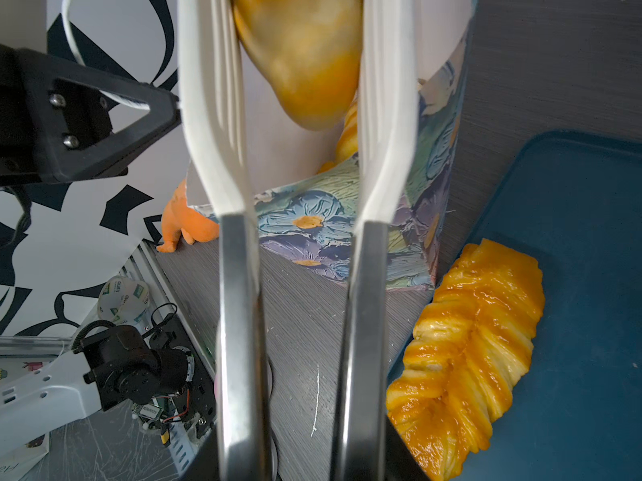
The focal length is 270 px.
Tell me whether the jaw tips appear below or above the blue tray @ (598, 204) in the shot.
The jaw tips appear below the blue tray @ (598, 204) in the shot.
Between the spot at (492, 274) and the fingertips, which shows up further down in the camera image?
The fingertips are further down in the camera image.
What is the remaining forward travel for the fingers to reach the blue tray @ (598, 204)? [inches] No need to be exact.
7 in or so.
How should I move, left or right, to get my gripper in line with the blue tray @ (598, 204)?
That's right.
